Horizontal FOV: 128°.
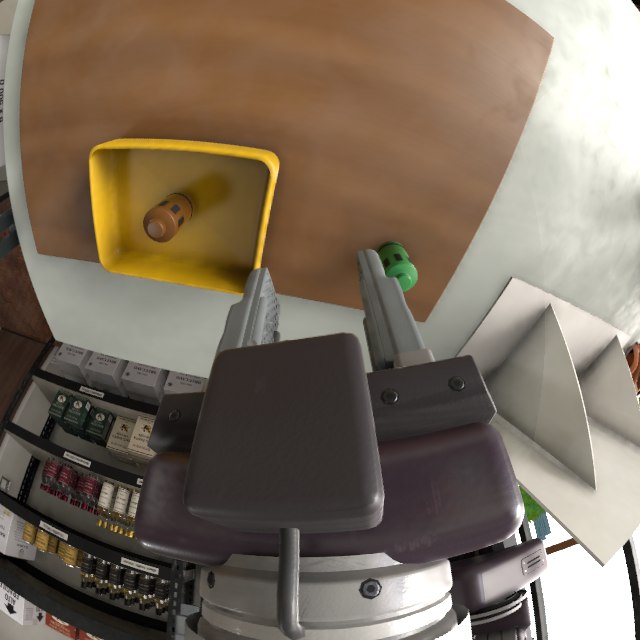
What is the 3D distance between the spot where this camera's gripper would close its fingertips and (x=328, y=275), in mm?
73

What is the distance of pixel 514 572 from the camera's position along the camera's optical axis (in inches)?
9.39

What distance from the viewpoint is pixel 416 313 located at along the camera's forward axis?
256mm

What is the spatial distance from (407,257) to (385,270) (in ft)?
0.064

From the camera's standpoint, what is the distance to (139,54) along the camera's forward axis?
0.102 m

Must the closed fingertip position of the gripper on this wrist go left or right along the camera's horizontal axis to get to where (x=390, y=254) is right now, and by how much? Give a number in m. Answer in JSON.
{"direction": "right", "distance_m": 0.051}

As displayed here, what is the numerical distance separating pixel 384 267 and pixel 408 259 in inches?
0.70

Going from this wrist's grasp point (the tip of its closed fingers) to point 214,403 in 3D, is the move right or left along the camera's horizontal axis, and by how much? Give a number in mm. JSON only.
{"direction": "left", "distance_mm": 17}

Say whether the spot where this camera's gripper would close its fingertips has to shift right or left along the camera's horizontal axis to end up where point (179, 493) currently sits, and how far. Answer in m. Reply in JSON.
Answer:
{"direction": "left", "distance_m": 0.032}

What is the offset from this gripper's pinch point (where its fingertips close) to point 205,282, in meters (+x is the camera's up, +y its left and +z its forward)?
(0.005, 0.082, 0.042)

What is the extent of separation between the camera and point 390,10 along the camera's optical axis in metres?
0.096

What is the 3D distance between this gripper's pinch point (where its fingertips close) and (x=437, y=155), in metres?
0.123

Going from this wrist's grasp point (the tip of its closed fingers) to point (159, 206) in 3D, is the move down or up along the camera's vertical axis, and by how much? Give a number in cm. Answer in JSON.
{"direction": "up", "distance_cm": 4.7}

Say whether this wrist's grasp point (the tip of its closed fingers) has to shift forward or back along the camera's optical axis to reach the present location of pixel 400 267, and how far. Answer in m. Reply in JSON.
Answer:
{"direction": "forward", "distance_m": 0.025}

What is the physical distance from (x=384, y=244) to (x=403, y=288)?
0.040 metres

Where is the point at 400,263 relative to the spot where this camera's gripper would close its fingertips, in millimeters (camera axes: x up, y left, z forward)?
(15, -55, 24)

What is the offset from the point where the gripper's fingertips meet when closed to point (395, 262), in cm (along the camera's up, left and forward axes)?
(1.6, -5.2, 2.6)

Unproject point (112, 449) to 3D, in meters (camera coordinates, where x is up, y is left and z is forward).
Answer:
(-0.599, 0.959, 0.990)

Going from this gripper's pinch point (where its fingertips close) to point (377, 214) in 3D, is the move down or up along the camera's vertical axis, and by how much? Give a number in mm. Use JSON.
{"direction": "up", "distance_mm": 54}

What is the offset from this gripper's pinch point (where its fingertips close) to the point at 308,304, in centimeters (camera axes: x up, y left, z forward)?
(-0.8, 0.8, 10.1)
